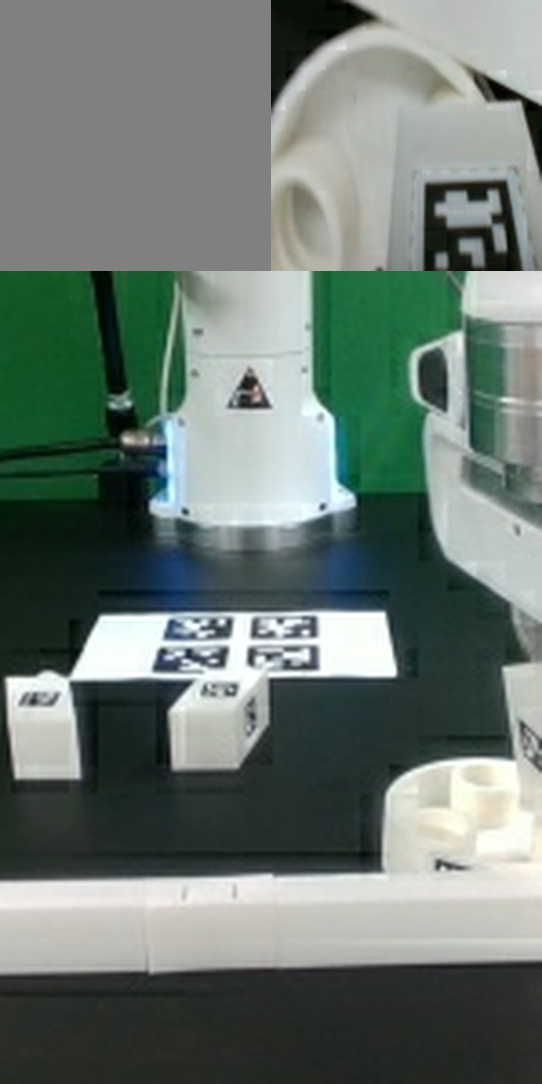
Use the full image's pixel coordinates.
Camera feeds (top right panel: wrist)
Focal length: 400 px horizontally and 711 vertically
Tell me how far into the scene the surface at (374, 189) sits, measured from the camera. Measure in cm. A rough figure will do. Around 16 cm.
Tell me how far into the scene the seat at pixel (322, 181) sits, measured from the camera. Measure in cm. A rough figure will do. Around 15 cm.
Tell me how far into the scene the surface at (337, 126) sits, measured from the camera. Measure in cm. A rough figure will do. Around 16 cm.
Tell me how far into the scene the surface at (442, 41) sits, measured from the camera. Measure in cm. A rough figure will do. Around 12 cm.
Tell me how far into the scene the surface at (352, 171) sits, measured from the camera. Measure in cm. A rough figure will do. Around 16 cm.
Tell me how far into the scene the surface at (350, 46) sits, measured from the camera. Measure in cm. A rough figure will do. Around 13 cm.
